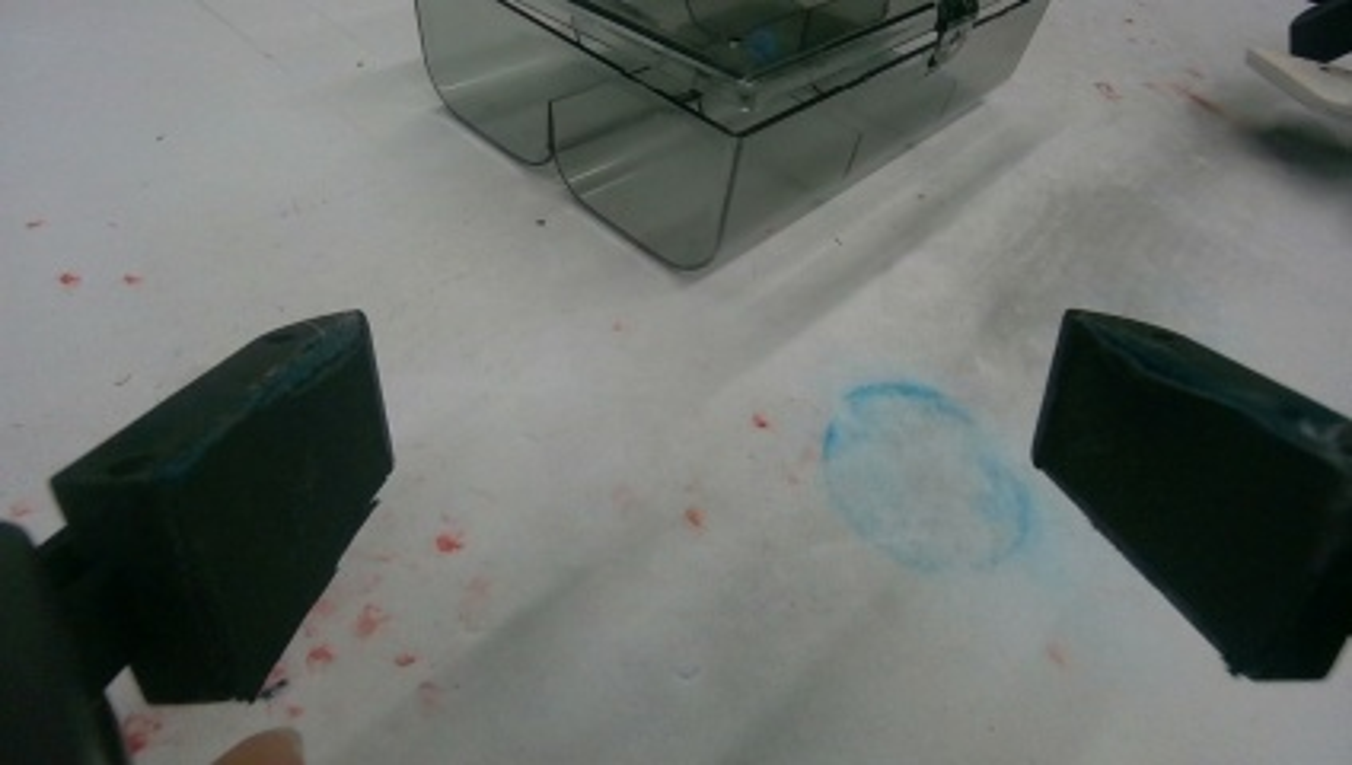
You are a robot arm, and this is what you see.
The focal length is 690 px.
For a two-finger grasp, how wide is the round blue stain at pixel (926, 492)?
Approximately 4.5 cm

